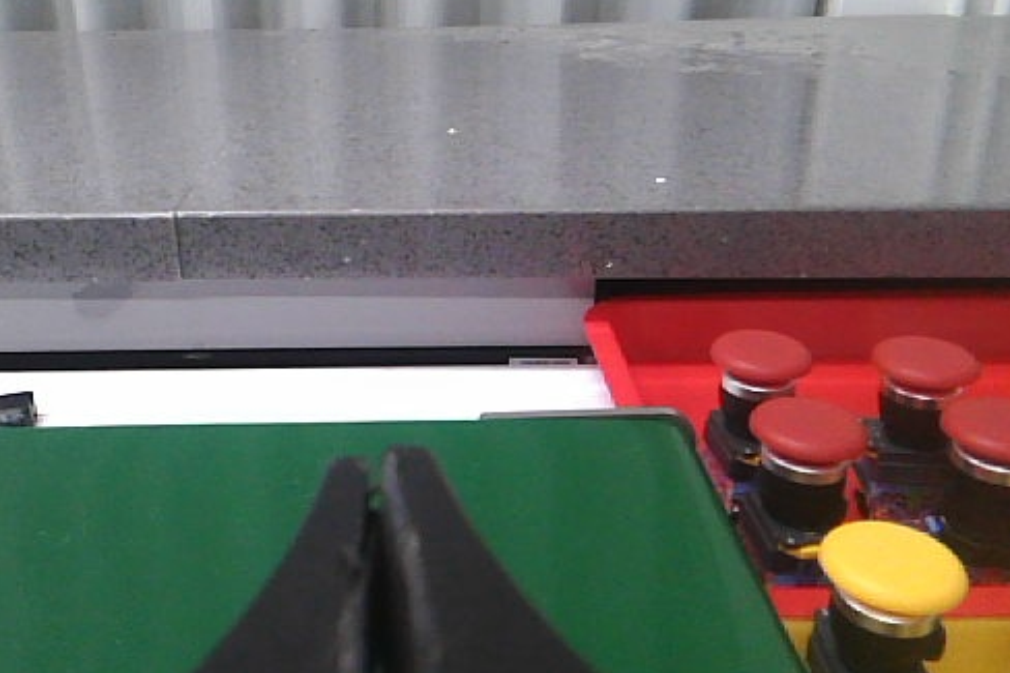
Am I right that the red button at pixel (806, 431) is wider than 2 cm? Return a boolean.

true

